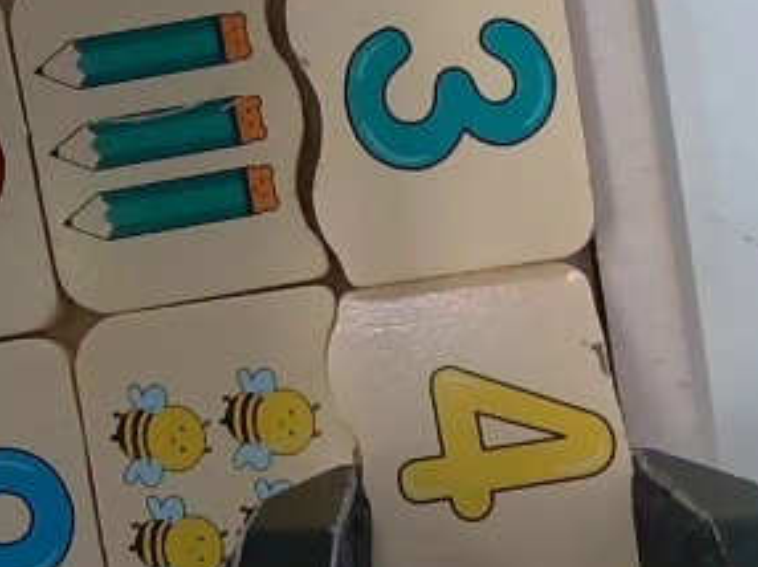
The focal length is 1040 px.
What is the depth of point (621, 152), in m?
0.11
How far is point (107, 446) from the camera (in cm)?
10.5
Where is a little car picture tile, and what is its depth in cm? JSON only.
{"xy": [210, 409], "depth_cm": 10.5}
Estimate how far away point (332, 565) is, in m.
0.08
